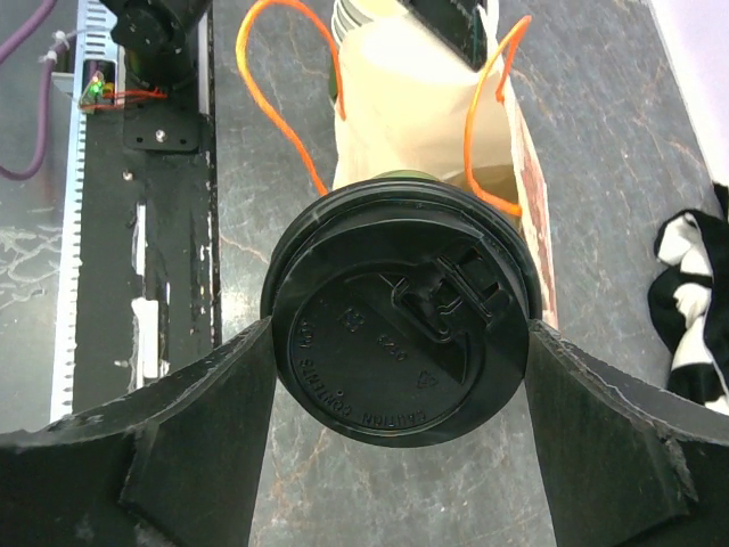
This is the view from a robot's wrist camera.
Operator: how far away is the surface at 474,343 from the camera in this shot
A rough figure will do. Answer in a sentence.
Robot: The camera is separated from the surface at 474,343 by 144 millimetres.
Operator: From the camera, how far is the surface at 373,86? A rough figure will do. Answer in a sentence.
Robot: Relative to the camera, the surface at 373,86 sits at a depth of 372 millimetres.
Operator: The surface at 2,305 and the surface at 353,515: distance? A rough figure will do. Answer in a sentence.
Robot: Going straight from the surface at 2,305 to the surface at 353,515 covers 354 millimetres.
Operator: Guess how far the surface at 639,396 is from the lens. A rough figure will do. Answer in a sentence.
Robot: Seen from the camera, the surface at 639,396 lies at a depth of 83 millimetres.
